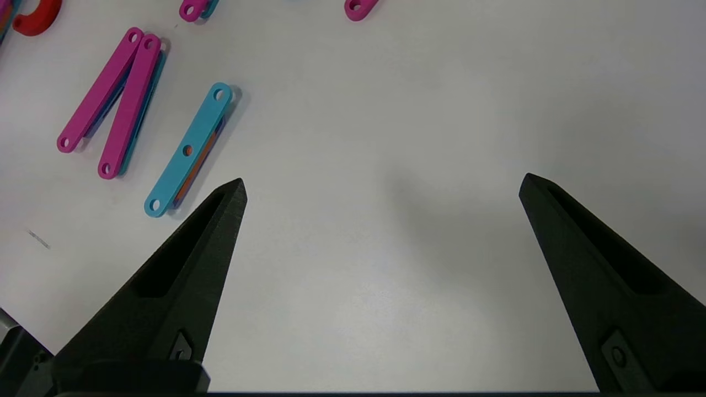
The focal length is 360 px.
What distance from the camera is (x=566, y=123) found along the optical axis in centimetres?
21.9

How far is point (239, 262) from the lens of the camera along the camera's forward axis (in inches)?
10.49

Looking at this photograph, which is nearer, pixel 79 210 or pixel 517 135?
pixel 517 135

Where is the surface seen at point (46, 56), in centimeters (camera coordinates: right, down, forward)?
(-30.7, -14.6, 35.4)

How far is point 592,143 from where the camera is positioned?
21.4 cm

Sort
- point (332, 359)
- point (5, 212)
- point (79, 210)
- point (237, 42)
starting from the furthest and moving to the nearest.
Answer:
1. point (5, 212)
2. point (79, 210)
3. point (237, 42)
4. point (332, 359)

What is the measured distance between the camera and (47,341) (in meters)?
0.31

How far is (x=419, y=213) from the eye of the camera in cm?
23.6

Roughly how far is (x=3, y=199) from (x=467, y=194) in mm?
429

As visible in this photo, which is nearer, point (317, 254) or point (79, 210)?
point (317, 254)

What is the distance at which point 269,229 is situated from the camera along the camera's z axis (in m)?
0.26

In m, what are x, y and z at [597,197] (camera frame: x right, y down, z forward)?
(0.142, -0.003, 0.210)

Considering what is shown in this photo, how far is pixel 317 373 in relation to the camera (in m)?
0.24

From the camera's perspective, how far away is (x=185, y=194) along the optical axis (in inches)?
11.33

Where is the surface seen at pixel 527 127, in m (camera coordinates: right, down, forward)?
(0.108, -0.048, 0.225)

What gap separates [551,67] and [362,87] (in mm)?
123

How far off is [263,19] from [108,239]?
0.23 meters

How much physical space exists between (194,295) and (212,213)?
0.03 m

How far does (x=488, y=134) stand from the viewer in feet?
0.76

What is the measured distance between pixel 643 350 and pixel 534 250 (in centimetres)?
15.4

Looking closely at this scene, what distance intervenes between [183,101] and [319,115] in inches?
4.91

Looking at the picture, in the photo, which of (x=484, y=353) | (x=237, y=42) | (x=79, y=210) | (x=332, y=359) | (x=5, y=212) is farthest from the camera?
(x=5, y=212)

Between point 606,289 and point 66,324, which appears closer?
point 606,289
